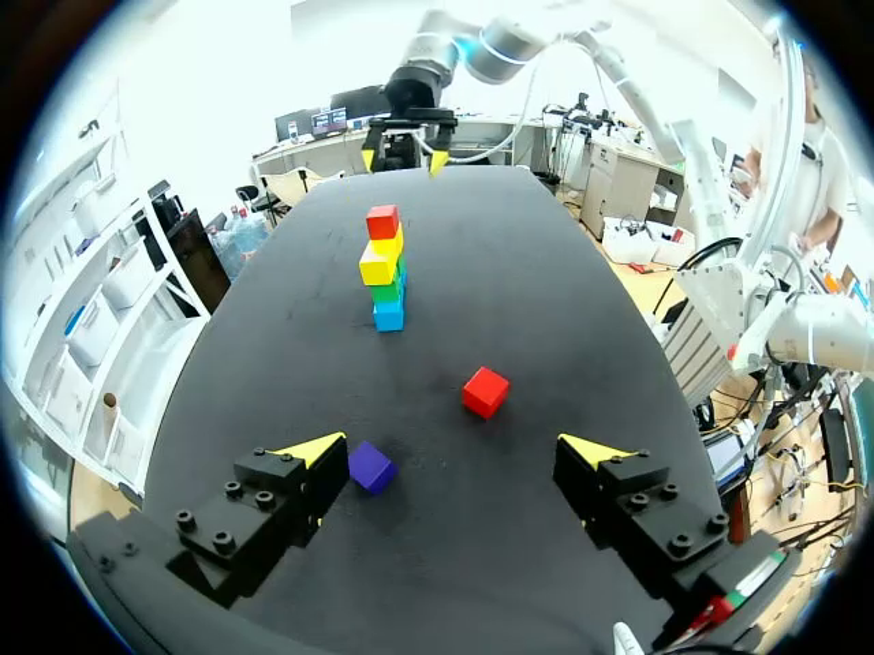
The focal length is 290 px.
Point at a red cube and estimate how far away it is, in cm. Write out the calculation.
Location: (486, 389)
Edge pixels: (473, 410), (496, 374)
Apparent size = √((496 - 473)² + (410 - 374)²) = 43 px
Physical size ≈ 3.9 cm
Distance = focal length × physical size / apparent size = 290 × 3.9 / 43 = 26.3 cm
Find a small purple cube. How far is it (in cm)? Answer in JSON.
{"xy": [372, 470], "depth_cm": 20.2}
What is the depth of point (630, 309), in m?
0.355
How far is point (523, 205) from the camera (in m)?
0.579
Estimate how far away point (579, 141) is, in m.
1.954
